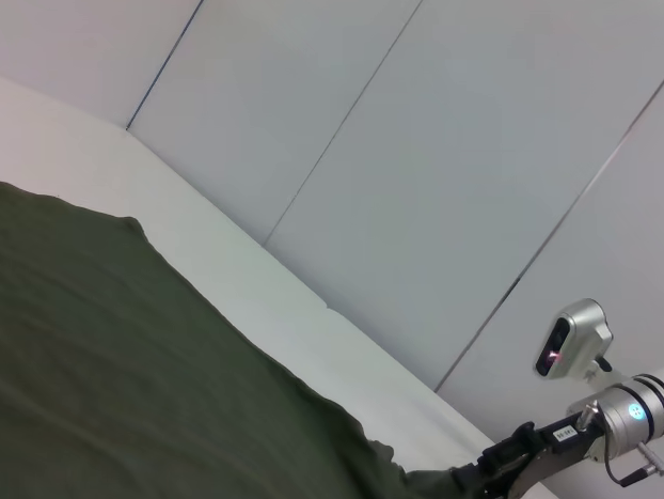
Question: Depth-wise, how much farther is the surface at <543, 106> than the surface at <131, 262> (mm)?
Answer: 289mm

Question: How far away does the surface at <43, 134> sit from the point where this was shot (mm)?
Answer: 877mm

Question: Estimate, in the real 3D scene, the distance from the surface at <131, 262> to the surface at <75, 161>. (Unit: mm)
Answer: 269mm

